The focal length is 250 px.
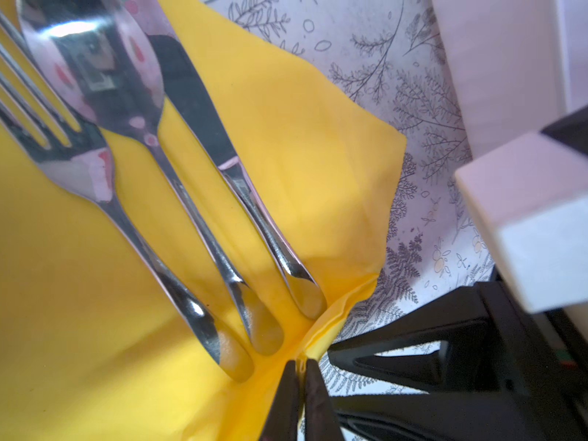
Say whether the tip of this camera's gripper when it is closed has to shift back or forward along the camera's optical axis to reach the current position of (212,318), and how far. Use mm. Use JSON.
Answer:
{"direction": "forward", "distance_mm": 28}

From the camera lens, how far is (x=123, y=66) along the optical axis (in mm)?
94

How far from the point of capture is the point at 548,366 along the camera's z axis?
8.1 cm

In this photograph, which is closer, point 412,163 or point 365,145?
point 365,145

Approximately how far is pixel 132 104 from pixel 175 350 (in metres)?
0.10

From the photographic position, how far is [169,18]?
0.10m

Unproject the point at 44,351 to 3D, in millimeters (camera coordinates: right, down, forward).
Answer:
(-95, 47, 95)

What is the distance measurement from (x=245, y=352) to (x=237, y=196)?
0.256 feet

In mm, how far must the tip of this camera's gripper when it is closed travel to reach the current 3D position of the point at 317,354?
19

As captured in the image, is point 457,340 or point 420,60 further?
point 420,60

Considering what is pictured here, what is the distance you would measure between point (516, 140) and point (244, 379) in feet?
0.49

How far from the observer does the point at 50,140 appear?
0.09 metres

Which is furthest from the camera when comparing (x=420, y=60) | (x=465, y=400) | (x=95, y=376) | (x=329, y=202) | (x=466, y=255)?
(x=466, y=255)

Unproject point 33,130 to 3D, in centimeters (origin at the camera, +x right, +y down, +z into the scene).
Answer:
(-9.0, -2.9, 9.0)

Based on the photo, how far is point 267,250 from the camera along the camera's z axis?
131mm

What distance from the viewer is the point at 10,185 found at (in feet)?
0.29

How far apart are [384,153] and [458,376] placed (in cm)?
12.6

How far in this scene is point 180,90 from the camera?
0.11 metres

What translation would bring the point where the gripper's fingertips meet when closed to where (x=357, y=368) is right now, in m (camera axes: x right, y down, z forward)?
(0.033, 0.024, 0.043)

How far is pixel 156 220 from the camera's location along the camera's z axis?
0.354ft

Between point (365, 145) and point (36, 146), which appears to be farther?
point (365, 145)

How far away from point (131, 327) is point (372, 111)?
168 millimetres

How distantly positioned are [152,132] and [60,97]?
0.03 metres

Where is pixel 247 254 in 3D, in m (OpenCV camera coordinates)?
(-0.024, 0.017, 0.127)

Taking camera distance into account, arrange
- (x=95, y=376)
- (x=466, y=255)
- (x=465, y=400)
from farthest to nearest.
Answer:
(x=466, y=255)
(x=95, y=376)
(x=465, y=400)

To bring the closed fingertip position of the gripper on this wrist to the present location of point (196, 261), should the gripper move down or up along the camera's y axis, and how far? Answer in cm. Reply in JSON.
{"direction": "up", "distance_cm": 3.7}

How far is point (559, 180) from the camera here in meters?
0.05
